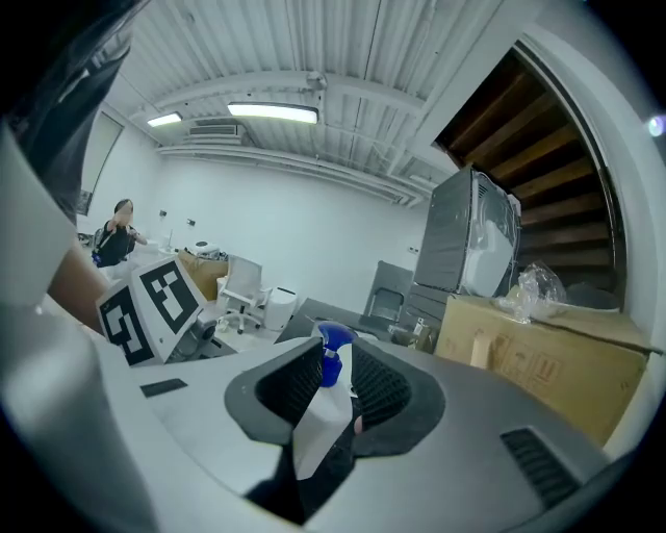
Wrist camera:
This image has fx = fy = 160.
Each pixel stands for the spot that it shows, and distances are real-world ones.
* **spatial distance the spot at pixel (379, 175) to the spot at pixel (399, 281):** 184 centimeters.
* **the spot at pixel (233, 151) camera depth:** 225 centimeters.
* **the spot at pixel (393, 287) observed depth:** 244 centimeters.
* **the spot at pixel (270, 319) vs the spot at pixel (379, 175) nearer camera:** The spot at pixel (270, 319).
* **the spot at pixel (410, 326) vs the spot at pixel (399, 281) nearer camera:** The spot at pixel (410, 326).
